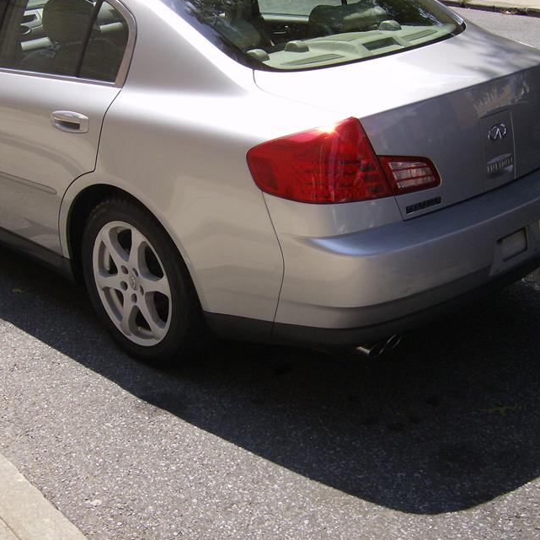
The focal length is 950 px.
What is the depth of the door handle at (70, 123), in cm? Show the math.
Edges: (51, 117), (88, 124)
Physical span ≈ 13.7 cm
Apparent span = √((88 − 51)² + (124 − 117)²) = 38 px
Distance from the camera = focal length × physical span / apparent span = 950 × 13.7 / 38 = 342.5 cm
